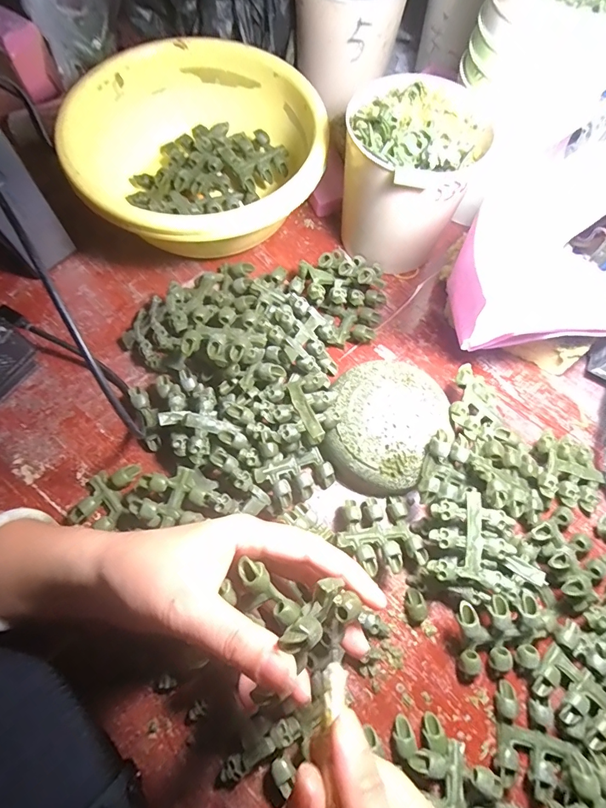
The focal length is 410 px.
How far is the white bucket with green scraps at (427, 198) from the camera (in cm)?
37.2
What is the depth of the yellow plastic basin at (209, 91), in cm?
39.8
